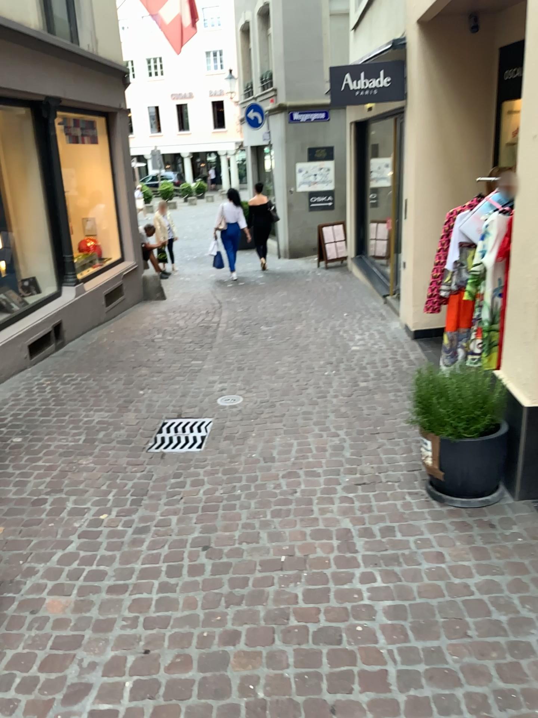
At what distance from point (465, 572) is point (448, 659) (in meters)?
0.49

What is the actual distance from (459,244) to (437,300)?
425 millimetres

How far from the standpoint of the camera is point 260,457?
370 cm

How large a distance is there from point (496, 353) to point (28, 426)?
3210 mm

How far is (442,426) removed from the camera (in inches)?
114

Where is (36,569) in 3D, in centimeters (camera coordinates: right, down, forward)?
(-102, 96, 265)

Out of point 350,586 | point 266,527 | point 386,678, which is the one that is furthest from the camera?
point 266,527

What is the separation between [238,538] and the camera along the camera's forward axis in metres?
2.83

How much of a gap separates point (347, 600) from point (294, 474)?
1.13 m

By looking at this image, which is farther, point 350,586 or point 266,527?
point 266,527

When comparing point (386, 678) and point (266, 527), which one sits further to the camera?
point (266, 527)

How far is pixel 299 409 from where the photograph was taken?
14.5 feet

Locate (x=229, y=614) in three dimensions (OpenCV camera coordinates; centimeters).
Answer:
(-15, 102, 232)

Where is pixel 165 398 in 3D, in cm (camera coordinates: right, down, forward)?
(-83, 38, 484)

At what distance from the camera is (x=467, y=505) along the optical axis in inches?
116

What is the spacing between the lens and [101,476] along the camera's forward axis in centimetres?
354

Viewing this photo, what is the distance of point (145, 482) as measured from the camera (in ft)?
11.4

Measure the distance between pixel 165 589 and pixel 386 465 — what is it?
1513 millimetres

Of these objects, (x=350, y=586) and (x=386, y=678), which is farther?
(x=350, y=586)

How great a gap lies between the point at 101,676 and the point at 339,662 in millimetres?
819

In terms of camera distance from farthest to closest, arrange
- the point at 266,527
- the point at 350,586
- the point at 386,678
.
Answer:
the point at 266,527 → the point at 350,586 → the point at 386,678

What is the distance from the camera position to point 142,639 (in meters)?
2.22

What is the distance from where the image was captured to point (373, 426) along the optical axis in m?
4.05
